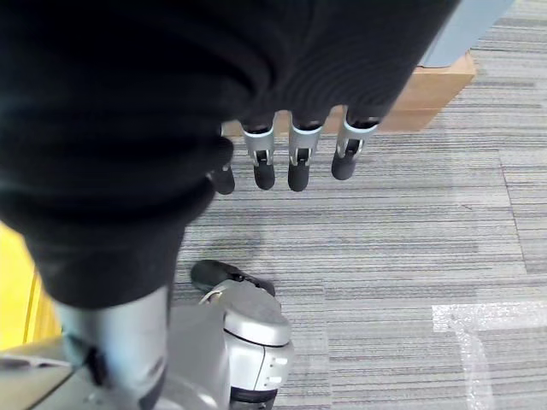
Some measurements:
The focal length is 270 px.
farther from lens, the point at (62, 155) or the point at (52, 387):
the point at (52, 387)
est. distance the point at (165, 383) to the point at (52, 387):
0.053 meters
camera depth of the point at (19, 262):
0.390 meters
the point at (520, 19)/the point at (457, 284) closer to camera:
the point at (457, 284)
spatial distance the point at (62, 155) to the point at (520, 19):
1.258 meters
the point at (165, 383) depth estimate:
0.135 meters
